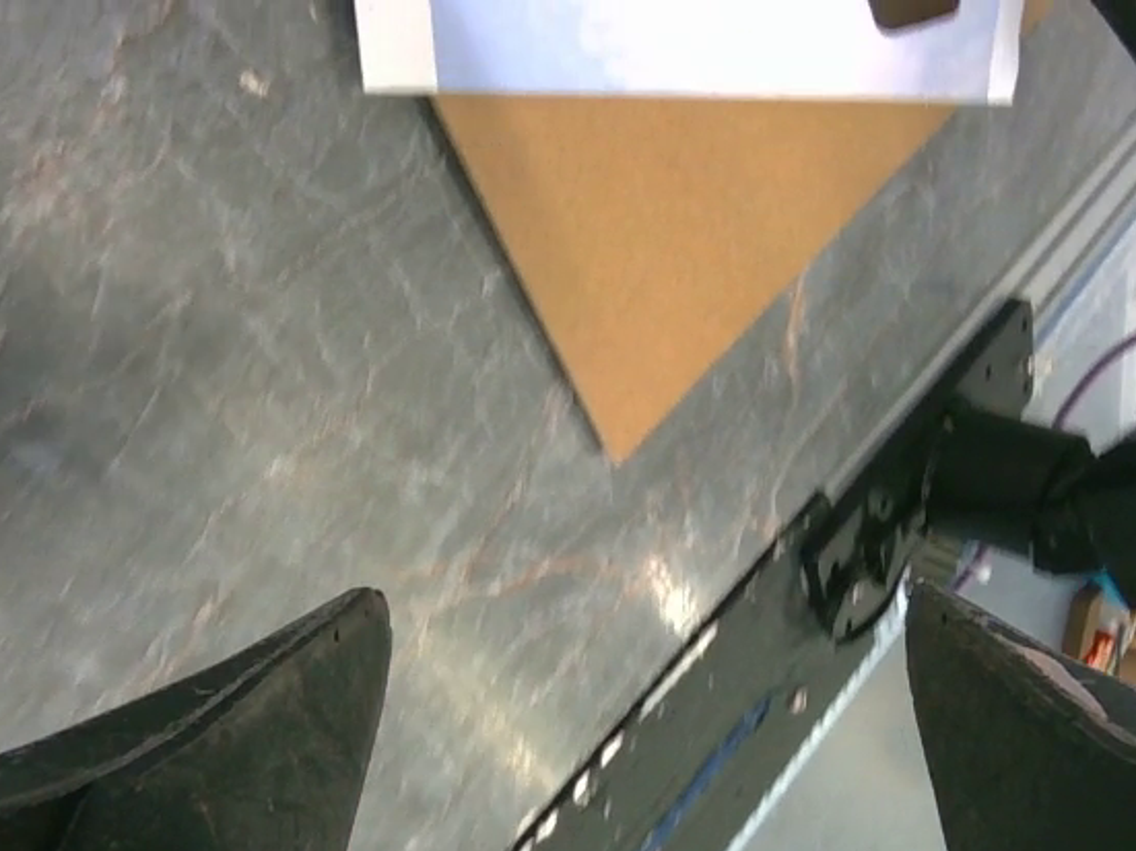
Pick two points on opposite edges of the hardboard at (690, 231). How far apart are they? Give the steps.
Real span: about 8.4 cm
Edge pixels: (688, 391), (693, 101)
Apparent span = sqrt((693 - 688)^2 + (391 - 101)^2) = 290 px
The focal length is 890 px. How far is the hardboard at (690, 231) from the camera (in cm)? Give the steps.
Depth = focal length * real span / apparent span = 890 * 8.4 / 290 = 25.8 cm
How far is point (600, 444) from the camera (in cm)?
26.8
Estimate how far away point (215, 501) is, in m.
0.188
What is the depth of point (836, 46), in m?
0.289
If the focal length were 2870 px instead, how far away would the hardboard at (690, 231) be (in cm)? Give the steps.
Depth = focal length * real span / apparent span = 2870 * 8.4 / 290 = 83.1 cm
